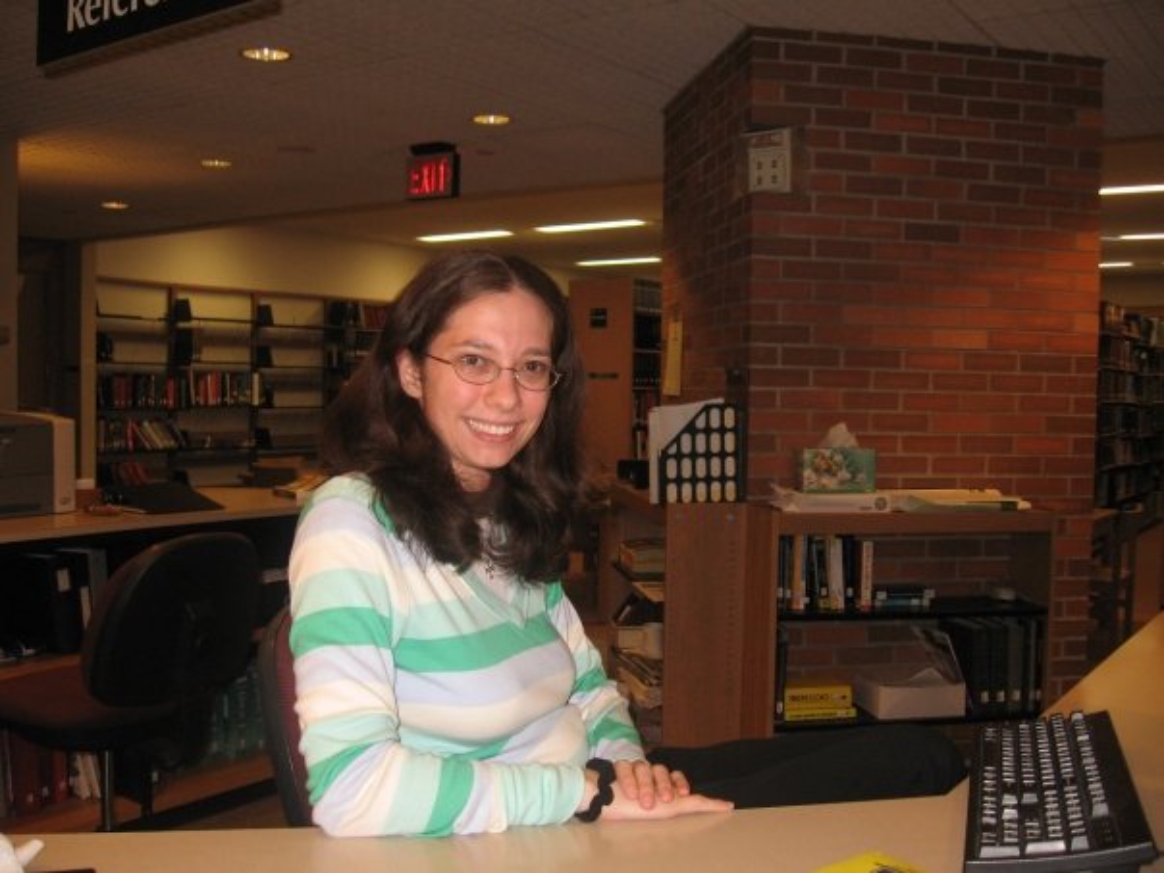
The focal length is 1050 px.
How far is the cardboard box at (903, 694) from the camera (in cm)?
345.3
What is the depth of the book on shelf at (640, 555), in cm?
397.3
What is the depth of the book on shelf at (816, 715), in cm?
348.4
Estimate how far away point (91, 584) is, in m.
3.205
